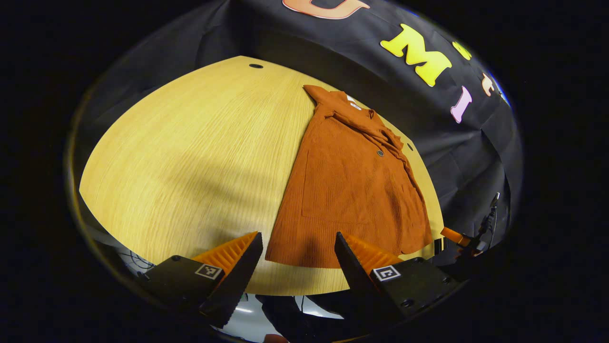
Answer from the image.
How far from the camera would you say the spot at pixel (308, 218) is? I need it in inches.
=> It's about 6.9 in away.
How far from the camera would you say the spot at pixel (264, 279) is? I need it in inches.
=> It's about 4.5 in away.
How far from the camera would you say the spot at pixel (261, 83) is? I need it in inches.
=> It's about 12.5 in away.
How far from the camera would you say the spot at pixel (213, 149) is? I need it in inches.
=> It's about 6.5 in away.
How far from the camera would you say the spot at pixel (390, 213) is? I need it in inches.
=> It's about 9.8 in away.
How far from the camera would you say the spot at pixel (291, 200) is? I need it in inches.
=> It's about 7.0 in away.
